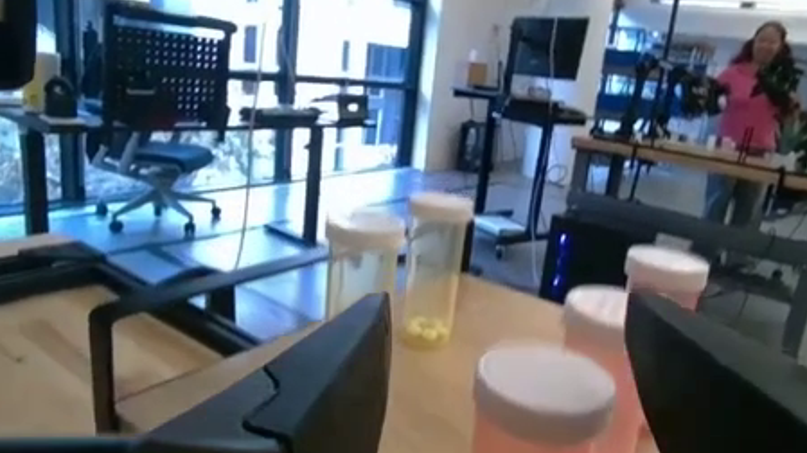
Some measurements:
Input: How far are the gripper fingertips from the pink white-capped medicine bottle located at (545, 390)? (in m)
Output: 0.015 m
